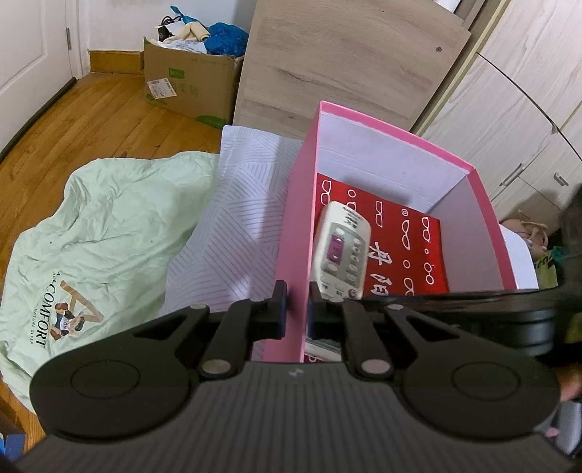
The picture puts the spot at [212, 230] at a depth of 25.5 cm.
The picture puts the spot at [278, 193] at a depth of 30.4 cm.
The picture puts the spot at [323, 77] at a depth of 56.2 cm.
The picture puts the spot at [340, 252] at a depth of 22.3 cm.
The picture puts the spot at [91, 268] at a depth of 46.5 cm.
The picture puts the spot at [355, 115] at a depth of 24.1 cm.
